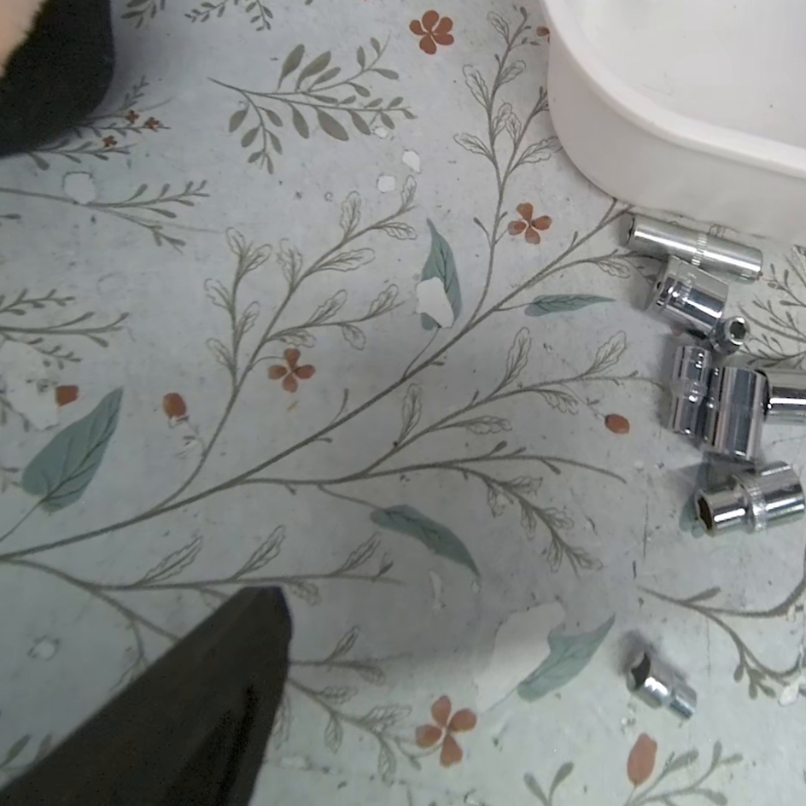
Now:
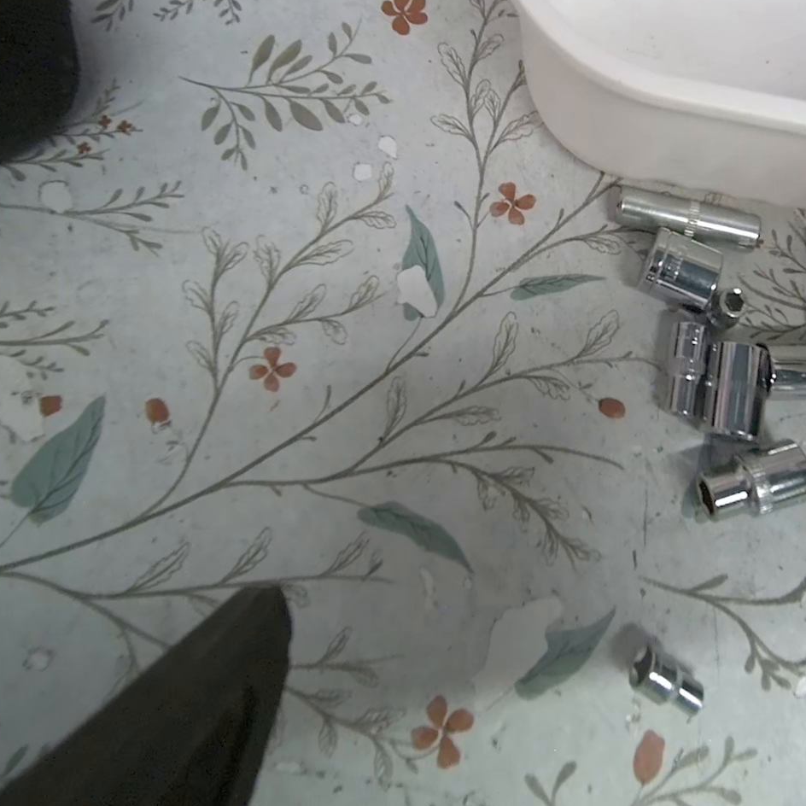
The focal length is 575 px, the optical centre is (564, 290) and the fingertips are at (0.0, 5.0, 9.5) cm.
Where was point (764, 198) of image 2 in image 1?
[765, 234]
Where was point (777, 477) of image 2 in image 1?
[772, 496]
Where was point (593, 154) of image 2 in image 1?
[609, 181]
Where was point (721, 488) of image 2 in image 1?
[720, 505]
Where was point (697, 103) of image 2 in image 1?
[721, 147]
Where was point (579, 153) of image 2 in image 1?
[595, 179]
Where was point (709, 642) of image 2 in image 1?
[701, 651]
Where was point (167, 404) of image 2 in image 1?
[185, 399]
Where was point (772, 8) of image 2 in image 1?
[778, 56]
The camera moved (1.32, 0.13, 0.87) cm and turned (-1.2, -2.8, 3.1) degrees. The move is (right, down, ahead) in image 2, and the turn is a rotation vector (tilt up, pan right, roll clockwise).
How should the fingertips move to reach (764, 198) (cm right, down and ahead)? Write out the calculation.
Same point in image 1: (765, 234)
Lens distortion: small
Corrected for the turn = (765, 234) rotated by (1.2, 2.8, -3.1) degrees = (794, 209)
Disparity in x = 794 - 764 = 30 px
Pixels from centre = 794 - 564 = 230 px
Depth = (focal length × move right - pixels from centre × move ahead) / disparity = (575 × 1.32 - 230 × 0.87) / 30 = (759 - 200.1) / 30 = 558.9 / 30 = 18.6 cm
Right of the camera ≈ 6.5 cm
Down from the camera ≈ -2.8 cm
From the fingertips = (right, down, depth) - fingertips = (6.5, -2.8, 18.6) - (0.0, 5.0, 9.5) = (6.5, -7.8, 9.1) cm
If I closed now, would that point be between the fingertips? no
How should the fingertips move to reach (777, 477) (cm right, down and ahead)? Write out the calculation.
Same point in image 1: (772, 496)
Lens distortion: small
Corrected for the turn = (772, 496) rotated by (1.2, 2.8, -3.1) degrees = (813, 474)
Disparity in x = 813 - 777 = 36 px
Pixels from centre = 813 - 564 = 249 px
Depth = (focal length × move right - pixels from centre × move ahead) / disparity = (575 × 1.32 - 249 × 0.87) / 36 = (759 - 216.63) / 36 = 542.37 / 36 = 15.1 cm
Right of the camera ≈ 5.6 cm
Down from the camera ≈ 4.6 cm
From the fingertips = (right, down, depth) - fingertips = (5.6, 4.6, 15.1) - (0.0, 5.0, 9.5) = (5.6, -0.4, 5.6) cm
If I closed now, would that point be between the fingertips? no
